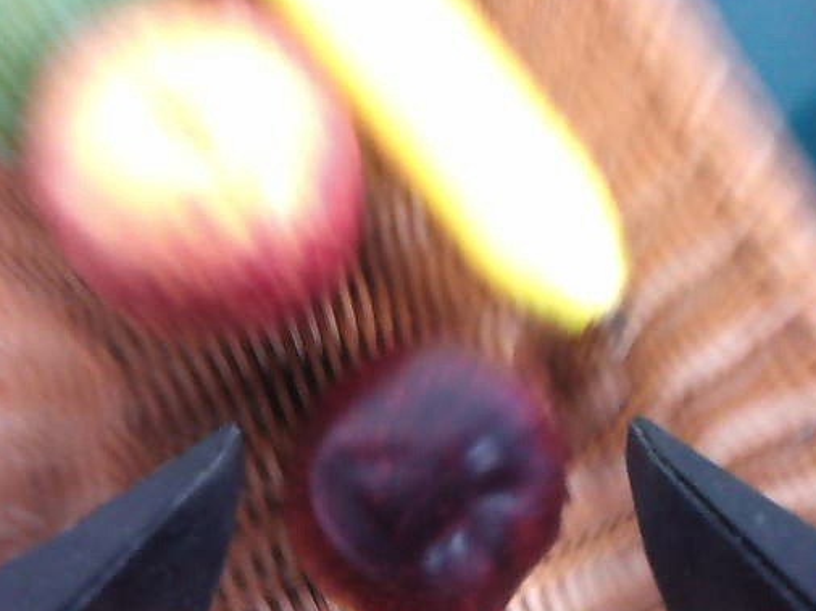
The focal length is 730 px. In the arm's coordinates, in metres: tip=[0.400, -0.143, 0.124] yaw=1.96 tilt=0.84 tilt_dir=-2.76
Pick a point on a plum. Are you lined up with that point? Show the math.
Plum: at (436, 508)
Spot straight below the gripper: (443, 464)
Error right in the picture ≈ -0.002 m
Error up in the picture ≈ -0.007 m
Picture right, in the arm's axes = (cos(yaw), sin(yaw)) = (cos(1.96), sin(1.96)) = (-0.379, 0.925)
Picture up, in the arm's axes = (-sin(yaw), cos(yaw)) = (-0.925, -0.379)
Move = error right × picture right + error up × picture up = -0.002 × (-0.379, 0.925) + (-0.007) × (-0.925, -0.379) = (0.007, 0.001) m
Goal = tip + move = (0.400, -0.143) + (0.007, 0.001) = (0.407, -0.142) m
Distance to move = √(0.007² + 0.001²) = 0.007 m
Lined up (within 0.02 m)? 0.007 < 0.02, so yes
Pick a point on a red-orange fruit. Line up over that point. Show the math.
Red-orange fruit: at (191, 162)
Spot straight below the gripper: (443, 464)
Error right in the picture ≈ -0.051 m
Error up in the picture ≈ 0.058 m
Picture right, in the arm's axes = (cos(yaw), sin(yaw)) = (cos(1.96), sin(1.96)) = (-0.379, 0.925)
Picture up, in the arm's axes = (-sin(yaw), cos(yaw)) = (-0.925, -0.379)
Move = error right × picture right + error up × picture up = -0.051 × (-0.379, 0.925) + 0.058 × (-0.925, -0.379) = (-0.034, -0.069) m
Goal = tip + move = (0.400, -0.143) + (-0.034, -0.069) = (0.366, -0.212) m
Distance to move = √((-0.034)² + (-0.069)²) = 0.077 m
Already lined up (within 0.02 m)? 0.077 ≥ 0.02, so no
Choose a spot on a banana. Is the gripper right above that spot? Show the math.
Banana: at (442, 103)
Spot straight below the gripper: (443, 464)
Error right in the picture ≈ 0.001 m
Error up in the picture ≈ 0.094 m
Picture right, in the arm's axes = (cos(yaw), sin(yaw)) = (cos(1.96), sin(1.96)) = (-0.379, 0.925)
Picture up, in the arm's axes = (-sin(yaw), cos(yaw)) = (-0.925, -0.379)
Move = error right × picture right + error up × picture up = 0.001 × (-0.379, 0.925) + 0.094 × (-0.925, -0.379) = (-0.087, -0.035) m
Goal = tip + move = (0.400, -0.143) + (-0.087, -0.035) = (0.313, -0.178) m
Distance to move = √((-0.087)² + (-0.035)²) = 0.094 m
Lined up (within 0.02 m)? 0.094 ≥ 0.02, so no
